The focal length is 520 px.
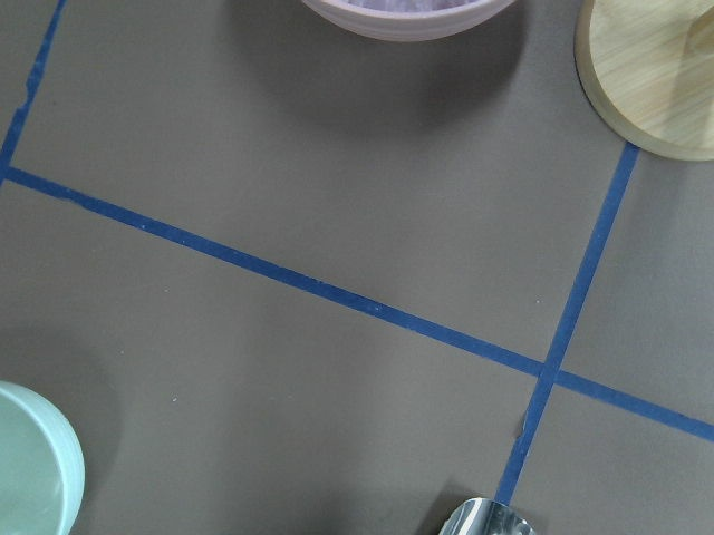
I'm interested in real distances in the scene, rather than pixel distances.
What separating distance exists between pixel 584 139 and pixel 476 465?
0.733 ft

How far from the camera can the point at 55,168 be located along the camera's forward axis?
0.360m

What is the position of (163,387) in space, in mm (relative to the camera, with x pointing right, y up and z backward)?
(-132, -82, -349)

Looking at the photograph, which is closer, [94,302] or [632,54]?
[632,54]

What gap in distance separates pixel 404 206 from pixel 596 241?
12.6cm

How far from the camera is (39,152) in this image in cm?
36.1

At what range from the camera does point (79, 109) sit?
1.182 feet

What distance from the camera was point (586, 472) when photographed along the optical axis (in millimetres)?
330

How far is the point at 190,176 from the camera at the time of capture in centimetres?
35.3

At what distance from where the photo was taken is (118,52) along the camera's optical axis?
360 mm

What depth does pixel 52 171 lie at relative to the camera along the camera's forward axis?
0.360 m

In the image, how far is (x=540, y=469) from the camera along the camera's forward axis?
1.089ft

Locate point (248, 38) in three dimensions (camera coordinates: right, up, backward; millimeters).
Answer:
(-76, 156, -354)

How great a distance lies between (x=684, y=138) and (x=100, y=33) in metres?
0.396

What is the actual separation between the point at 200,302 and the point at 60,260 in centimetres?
10.3

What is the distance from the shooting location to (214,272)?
13.76 inches

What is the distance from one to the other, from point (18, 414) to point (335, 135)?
0.933 ft

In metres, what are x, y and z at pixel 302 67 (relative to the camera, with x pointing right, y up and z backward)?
(-0.038, 0.135, -0.351)

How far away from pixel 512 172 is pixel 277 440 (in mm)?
236
